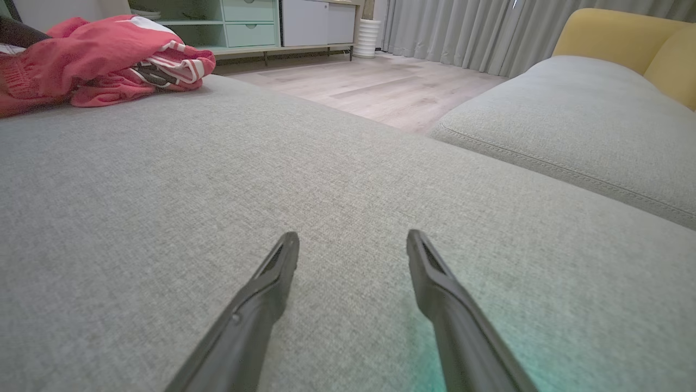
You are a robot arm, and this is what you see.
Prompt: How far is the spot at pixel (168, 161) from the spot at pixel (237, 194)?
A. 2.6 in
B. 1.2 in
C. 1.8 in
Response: A

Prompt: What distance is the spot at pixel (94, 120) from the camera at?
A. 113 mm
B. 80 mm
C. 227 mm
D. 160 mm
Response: C

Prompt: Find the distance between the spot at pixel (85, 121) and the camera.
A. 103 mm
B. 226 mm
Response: B

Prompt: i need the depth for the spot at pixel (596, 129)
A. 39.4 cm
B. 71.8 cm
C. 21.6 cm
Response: A

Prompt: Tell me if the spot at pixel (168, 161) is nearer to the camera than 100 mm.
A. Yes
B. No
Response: B

